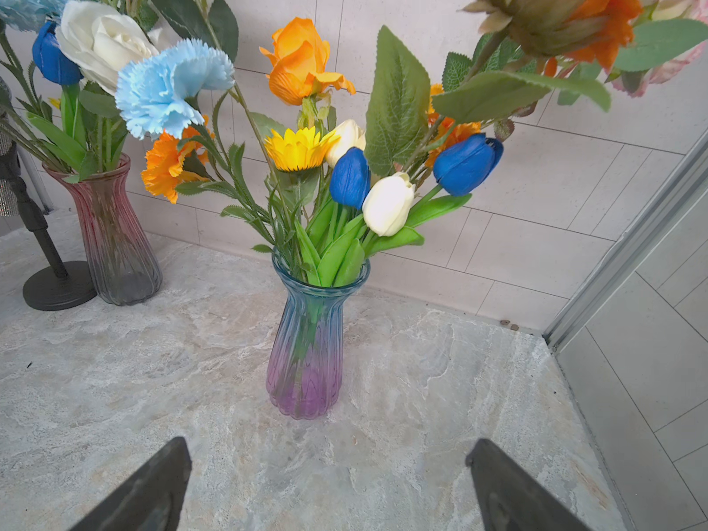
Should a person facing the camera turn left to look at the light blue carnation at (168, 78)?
No.
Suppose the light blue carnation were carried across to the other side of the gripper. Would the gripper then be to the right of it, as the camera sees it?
No.
